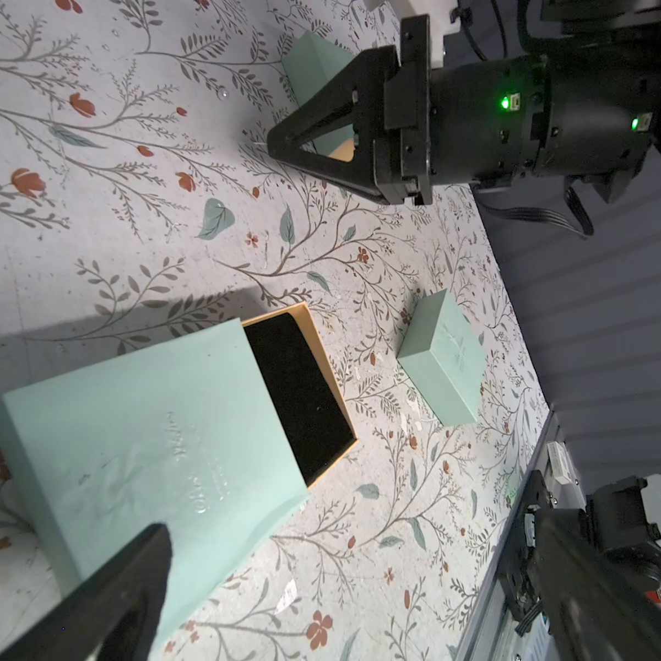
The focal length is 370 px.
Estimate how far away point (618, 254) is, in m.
0.595
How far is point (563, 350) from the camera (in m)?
0.673
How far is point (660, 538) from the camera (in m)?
0.331
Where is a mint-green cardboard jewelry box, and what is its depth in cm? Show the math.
Pixel: (144, 439)
Opposite edges: (108, 360), (205, 600)
Apparent span = √((205 − 108)² + (600 − 360)²) = 259 px
True span ≈ 9.0 cm
Depth = focal length × true span ÷ apparent span = 370 × 9.0 ÷ 259 = 12.9 cm
